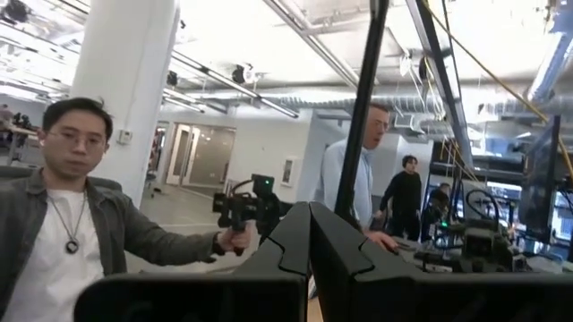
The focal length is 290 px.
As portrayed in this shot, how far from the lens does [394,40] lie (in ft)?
11.01

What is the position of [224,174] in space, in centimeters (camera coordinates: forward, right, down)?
(516.0, -106.6, 21.4)

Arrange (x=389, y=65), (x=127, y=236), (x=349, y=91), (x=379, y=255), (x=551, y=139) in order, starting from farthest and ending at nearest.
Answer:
(x=349, y=91), (x=389, y=65), (x=551, y=139), (x=127, y=236), (x=379, y=255)

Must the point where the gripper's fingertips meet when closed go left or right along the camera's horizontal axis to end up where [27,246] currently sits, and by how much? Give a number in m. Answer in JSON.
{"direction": "left", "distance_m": 0.571}

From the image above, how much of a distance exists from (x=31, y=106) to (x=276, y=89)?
3.76 meters

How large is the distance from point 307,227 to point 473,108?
520.9 centimetres

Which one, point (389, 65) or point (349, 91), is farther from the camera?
point (349, 91)

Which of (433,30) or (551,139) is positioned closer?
(551,139)

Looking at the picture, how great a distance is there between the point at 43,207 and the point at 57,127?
19.2 cm

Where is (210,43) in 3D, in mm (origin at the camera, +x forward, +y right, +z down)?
(3939, -1001, -1625)

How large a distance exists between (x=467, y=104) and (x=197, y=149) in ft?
14.38

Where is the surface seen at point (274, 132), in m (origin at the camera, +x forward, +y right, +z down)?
(5.279, -0.182, -0.543)

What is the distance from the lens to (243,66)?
4.54 meters

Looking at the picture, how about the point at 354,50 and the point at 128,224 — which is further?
the point at 354,50

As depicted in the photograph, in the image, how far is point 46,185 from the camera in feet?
2.33

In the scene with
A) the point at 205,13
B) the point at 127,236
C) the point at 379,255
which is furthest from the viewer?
the point at 205,13

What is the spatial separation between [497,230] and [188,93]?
5.26m

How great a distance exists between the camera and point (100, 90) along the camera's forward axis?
2.18 metres

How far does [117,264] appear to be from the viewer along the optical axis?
30.94 inches

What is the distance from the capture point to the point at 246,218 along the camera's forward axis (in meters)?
0.77

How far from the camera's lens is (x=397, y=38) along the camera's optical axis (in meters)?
3.31

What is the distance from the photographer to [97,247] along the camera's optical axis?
740 millimetres

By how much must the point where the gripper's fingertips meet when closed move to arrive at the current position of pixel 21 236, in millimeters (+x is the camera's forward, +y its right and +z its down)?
(513, -579, 141)

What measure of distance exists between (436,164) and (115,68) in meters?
4.61

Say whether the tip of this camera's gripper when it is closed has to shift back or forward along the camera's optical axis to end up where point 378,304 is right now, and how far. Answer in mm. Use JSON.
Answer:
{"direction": "back", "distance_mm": 60}

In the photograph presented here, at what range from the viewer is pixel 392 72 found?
4.06m

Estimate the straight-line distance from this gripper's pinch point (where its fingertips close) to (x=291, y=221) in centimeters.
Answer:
2.4
